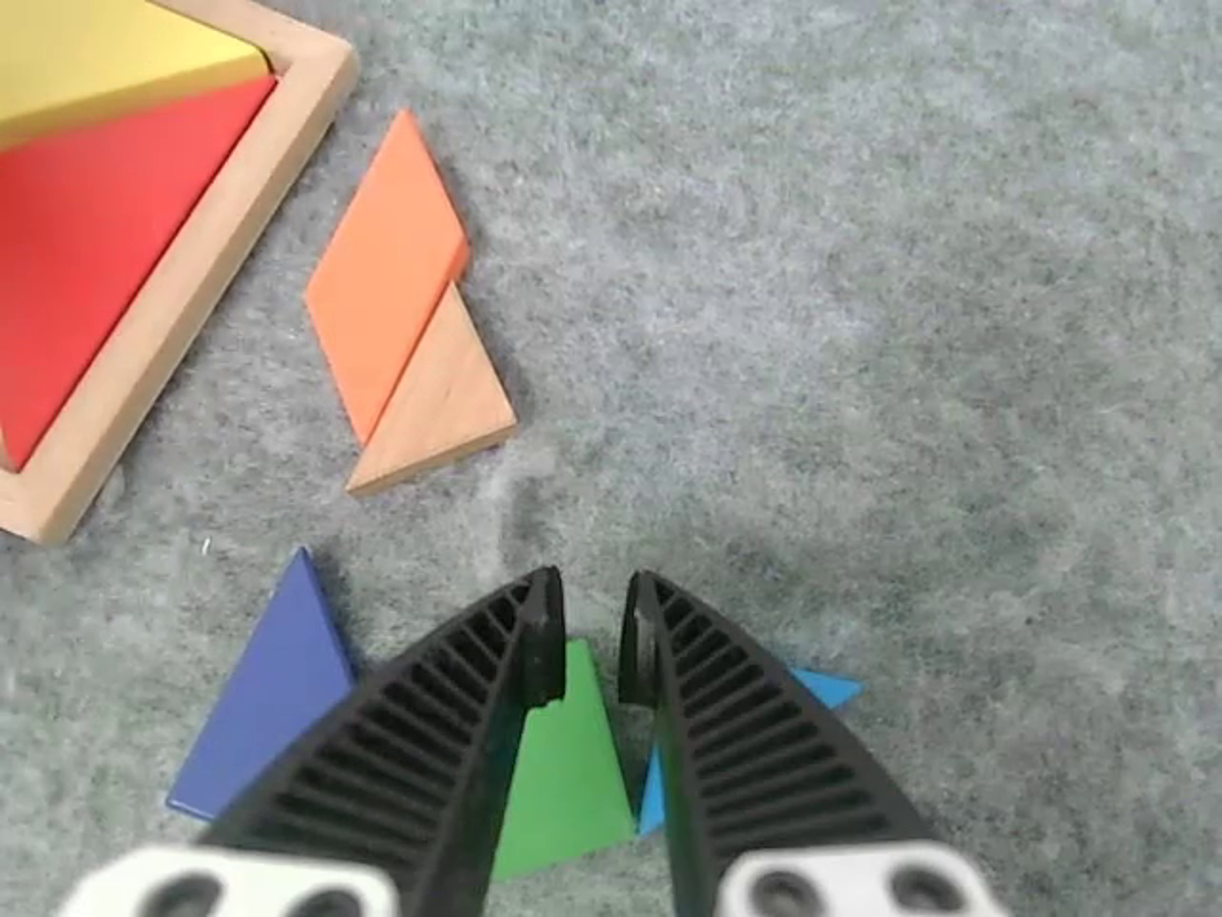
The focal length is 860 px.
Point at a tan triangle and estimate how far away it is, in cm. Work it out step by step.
Location: (442, 409)
Edge pixels: (397, 386), (500, 441)
Span in the image = √((500 − 397)² + (441 − 386)²) = 117 px
True span ≈ 2.4 cm
Distance from the camera = focal length × true span / span in the image = 860 × 2.4 / 117 = 17.6 cm
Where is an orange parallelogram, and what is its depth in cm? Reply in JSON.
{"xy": [386, 268], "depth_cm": 18.4}
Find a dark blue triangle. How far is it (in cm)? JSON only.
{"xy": [270, 698], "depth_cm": 15.8}
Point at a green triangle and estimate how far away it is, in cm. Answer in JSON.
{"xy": [564, 774], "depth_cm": 15.8}
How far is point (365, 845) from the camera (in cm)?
7.8
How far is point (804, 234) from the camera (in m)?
0.198
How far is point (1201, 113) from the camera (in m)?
0.210
